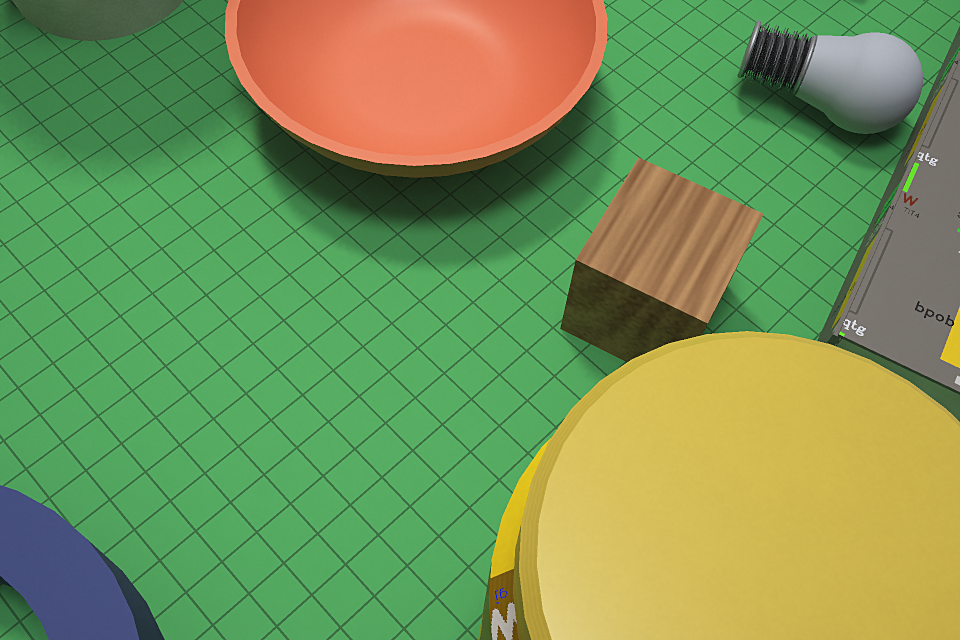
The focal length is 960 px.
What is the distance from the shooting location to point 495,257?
0.825 feet

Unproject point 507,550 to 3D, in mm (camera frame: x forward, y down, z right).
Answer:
(133, 32, 4)

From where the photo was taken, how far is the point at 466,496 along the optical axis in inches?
8.64

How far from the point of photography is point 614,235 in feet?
0.713

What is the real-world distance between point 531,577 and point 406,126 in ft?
0.579

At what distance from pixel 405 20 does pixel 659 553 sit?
21.2cm

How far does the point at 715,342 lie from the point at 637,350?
10.2cm

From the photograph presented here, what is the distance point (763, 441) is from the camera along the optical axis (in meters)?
0.123

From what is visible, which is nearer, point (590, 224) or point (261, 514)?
point (261, 514)

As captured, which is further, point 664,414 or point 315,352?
point 315,352

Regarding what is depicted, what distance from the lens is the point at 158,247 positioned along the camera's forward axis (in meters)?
0.249

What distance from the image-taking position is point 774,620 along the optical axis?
0.112 m

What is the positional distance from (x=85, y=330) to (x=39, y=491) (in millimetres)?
41

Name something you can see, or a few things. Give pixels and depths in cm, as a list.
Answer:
- block [656, 263]: 21.4 cm
- bulb [840, 74]: 25.9 cm

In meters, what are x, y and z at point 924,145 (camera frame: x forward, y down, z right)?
(0.244, -0.044, 0.113)

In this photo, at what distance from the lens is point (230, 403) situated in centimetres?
22.9

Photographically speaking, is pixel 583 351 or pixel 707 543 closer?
pixel 707 543

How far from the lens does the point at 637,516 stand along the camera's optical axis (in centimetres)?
11.7
